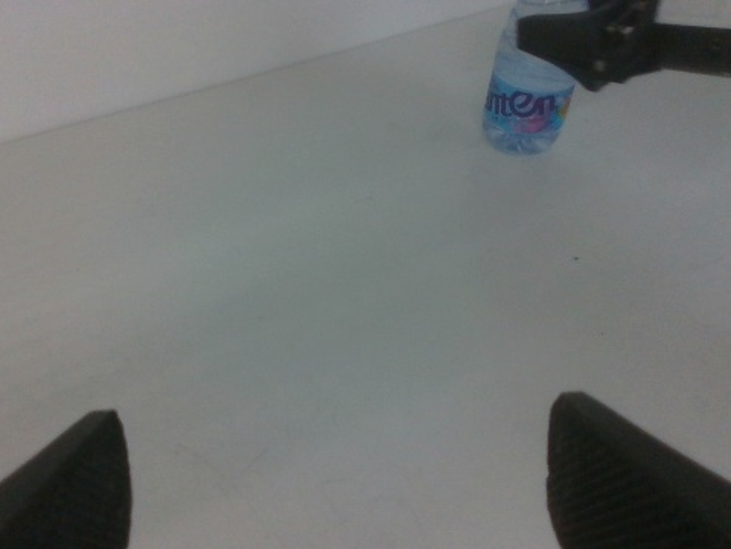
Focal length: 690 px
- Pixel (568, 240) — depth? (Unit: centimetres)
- It's about 50.7 cm away.
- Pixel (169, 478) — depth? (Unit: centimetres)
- It's about 35.7 cm away.
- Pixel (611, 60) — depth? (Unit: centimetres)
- It's about 43.9 cm away.
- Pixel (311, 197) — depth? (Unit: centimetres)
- It's about 54.1 cm away.
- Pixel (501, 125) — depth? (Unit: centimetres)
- It's about 57.1 cm away.
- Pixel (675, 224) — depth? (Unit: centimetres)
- It's about 52.3 cm away.
